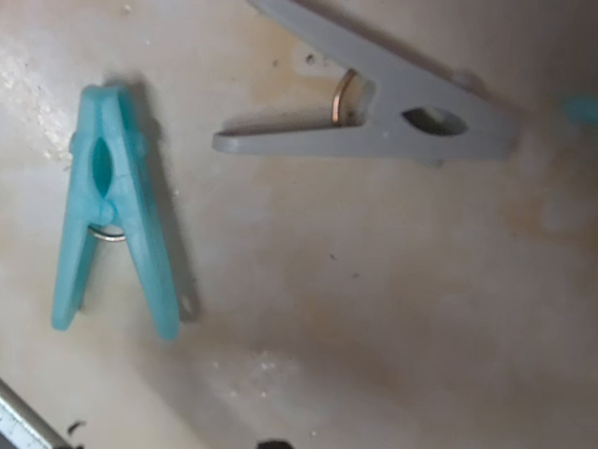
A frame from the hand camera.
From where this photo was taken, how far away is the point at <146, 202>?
10.1 centimeters

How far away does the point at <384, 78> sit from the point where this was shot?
10.6 centimeters

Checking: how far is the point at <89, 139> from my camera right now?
9.1 centimeters

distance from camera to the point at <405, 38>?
10.5 centimeters

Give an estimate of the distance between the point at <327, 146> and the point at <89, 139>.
5.1 centimeters

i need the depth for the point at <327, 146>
10.8 centimeters

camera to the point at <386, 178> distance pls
11.3 centimeters

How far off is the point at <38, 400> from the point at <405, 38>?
12.5 centimeters

